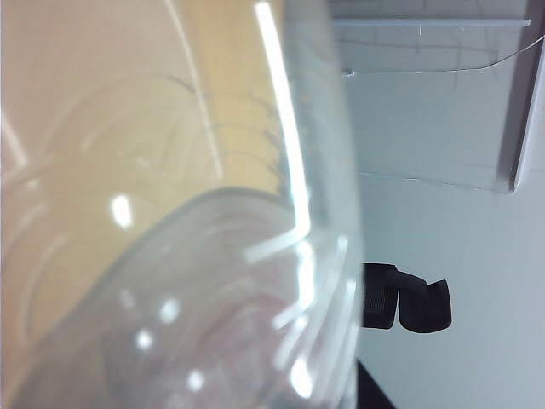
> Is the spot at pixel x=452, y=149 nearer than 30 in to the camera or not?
no
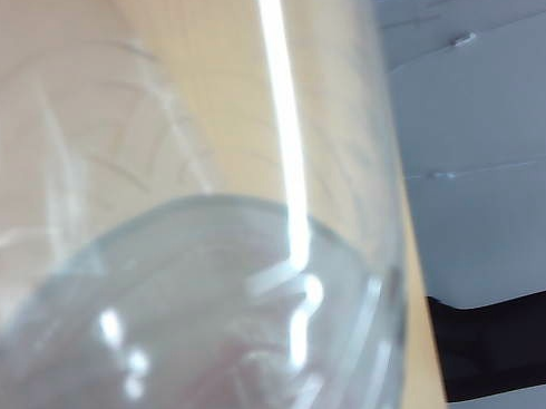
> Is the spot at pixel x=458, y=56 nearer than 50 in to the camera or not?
no
